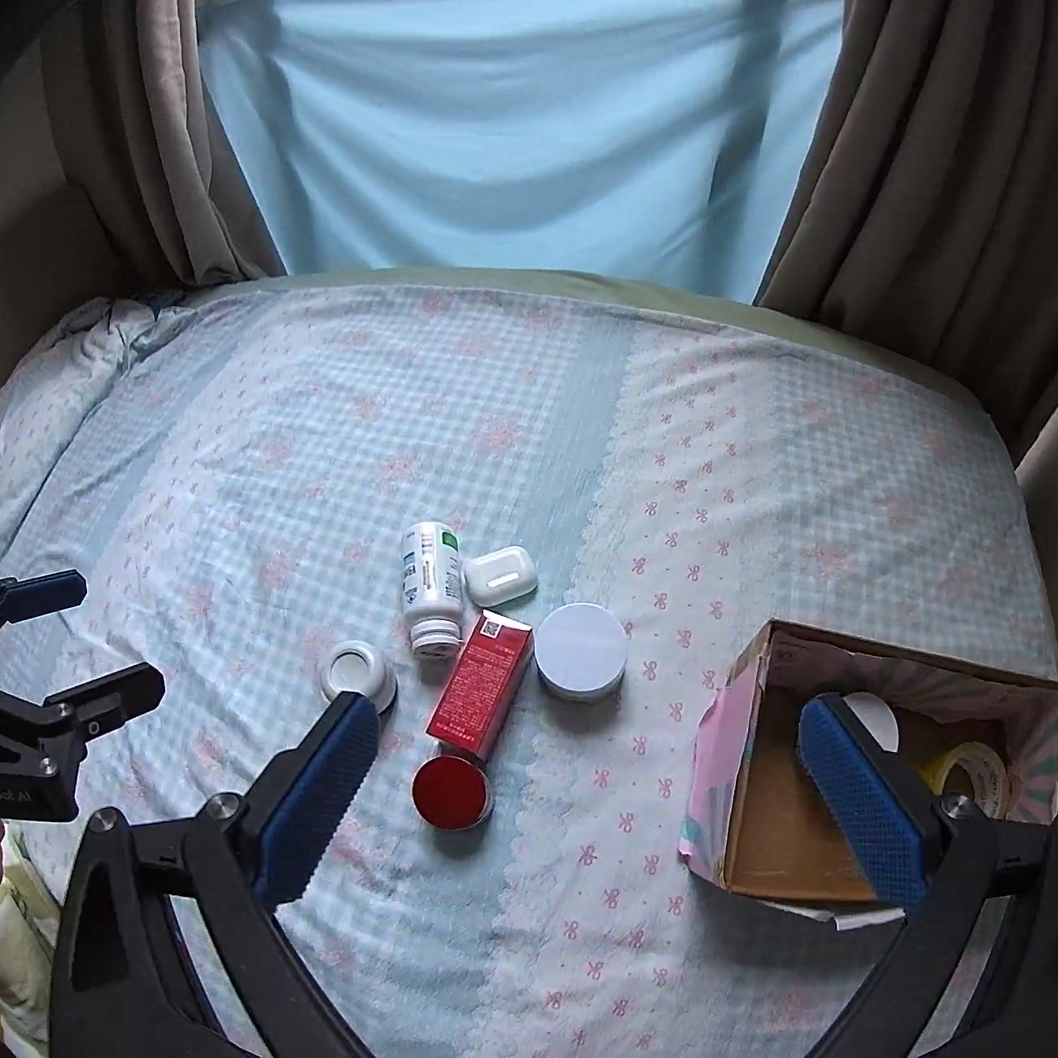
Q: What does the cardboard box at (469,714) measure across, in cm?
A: 4.8cm or so.
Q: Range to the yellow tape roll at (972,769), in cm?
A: It's 31.9cm away.
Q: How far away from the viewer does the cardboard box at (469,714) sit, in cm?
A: Roughly 33.4cm.
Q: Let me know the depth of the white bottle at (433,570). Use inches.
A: I'd estimate 15.0in.
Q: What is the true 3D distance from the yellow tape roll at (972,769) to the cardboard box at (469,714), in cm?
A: 43.7cm
